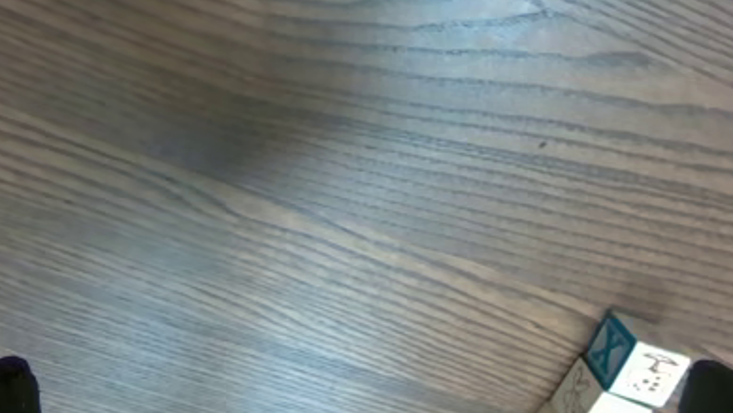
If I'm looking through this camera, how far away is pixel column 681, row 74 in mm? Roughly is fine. 276mm.
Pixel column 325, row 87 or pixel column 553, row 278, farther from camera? Pixel column 553, row 278.
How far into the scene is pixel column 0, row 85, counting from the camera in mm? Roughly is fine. 253mm.
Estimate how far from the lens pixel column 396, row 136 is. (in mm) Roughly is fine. 275mm.
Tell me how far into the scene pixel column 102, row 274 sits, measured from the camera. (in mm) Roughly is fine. 287mm.
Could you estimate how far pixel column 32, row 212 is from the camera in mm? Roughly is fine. 273mm.
